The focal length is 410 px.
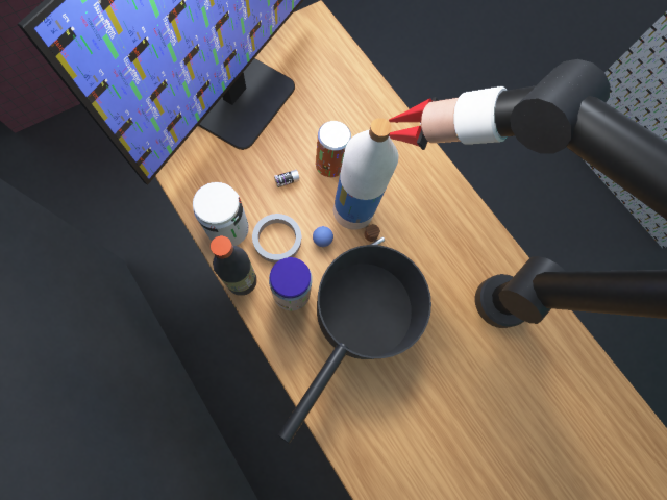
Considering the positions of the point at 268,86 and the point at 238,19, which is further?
the point at 268,86

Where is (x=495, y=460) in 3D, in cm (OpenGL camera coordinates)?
(30.0, -39.1, -75.8)

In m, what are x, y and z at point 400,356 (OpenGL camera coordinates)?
(0.131, -0.209, -0.799)

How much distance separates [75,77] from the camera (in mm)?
512

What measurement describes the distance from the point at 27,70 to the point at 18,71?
30 millimetres

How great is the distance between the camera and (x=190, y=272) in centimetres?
162.5

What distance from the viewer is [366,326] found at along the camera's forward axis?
0.807 meters

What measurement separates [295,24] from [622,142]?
2.711 feet

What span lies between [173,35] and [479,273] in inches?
27.99

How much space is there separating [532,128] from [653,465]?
714 mm

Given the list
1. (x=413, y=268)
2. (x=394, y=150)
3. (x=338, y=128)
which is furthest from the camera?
(x=338, y=128)

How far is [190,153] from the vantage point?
35.07 inches

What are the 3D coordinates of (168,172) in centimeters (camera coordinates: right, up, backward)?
(-35.3, 16.6, -87.4)

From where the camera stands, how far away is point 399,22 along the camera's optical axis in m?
2.087

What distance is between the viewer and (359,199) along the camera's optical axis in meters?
0.723

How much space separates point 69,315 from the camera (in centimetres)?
87.0

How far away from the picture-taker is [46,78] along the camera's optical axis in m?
1.614

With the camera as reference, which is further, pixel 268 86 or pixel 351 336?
pixel 268 86

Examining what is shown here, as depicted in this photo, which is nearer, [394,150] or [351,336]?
[394,150]

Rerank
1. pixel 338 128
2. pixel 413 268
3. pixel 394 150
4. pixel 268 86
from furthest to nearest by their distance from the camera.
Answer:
pixel 268 86
pixel 338 128
pixel 413 268
pixel 394 150

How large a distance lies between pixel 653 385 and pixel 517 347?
50.25 inches

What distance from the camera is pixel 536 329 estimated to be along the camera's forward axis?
2.748 feet

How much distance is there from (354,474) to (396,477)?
76 millimetres
